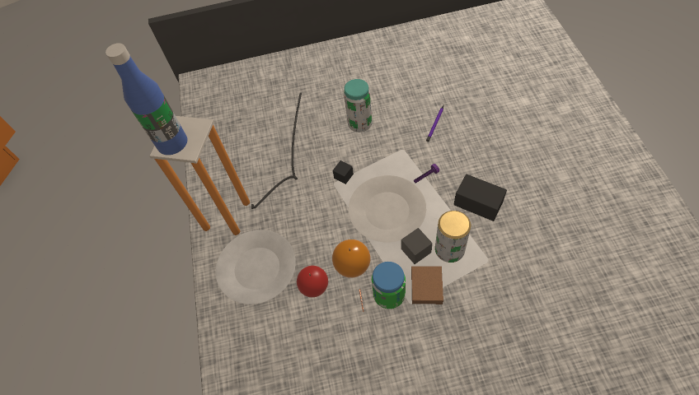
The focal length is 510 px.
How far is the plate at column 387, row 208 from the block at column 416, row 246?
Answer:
144mm
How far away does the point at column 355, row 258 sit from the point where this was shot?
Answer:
1075mm
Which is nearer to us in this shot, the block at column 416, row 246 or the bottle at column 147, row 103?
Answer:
The bottle
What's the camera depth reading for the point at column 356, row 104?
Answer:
1246mm
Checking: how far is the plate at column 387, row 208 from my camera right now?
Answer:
1212mm
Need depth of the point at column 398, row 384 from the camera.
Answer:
1005mm
